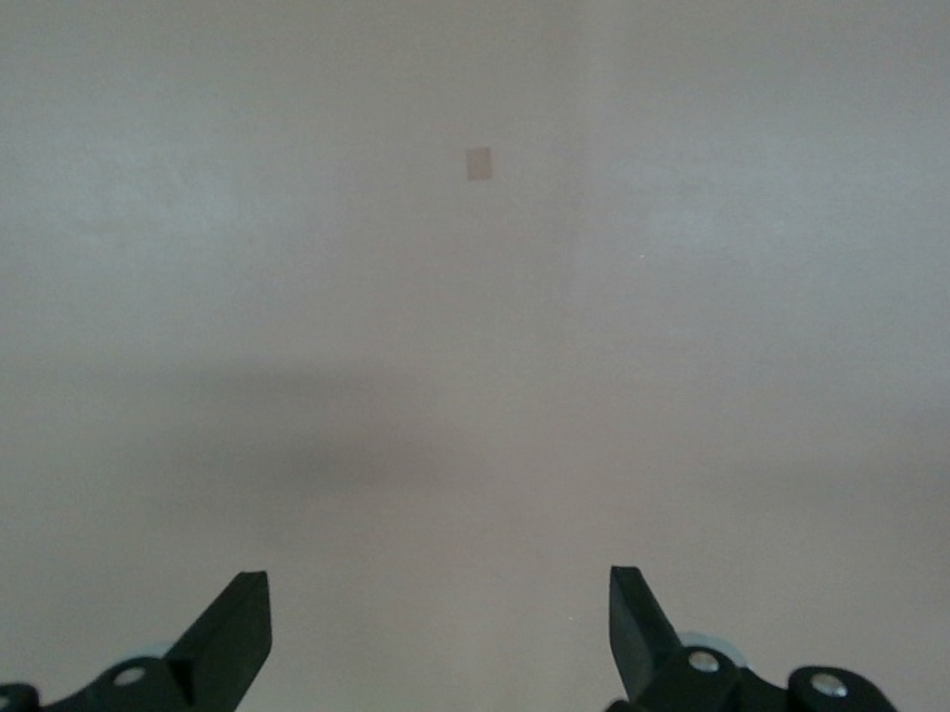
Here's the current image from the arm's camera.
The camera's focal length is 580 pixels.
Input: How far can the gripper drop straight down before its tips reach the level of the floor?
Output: I'd estimate 412 mm.
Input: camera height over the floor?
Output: It's 564 mm up.
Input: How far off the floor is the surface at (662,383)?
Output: It's 0 mm up.
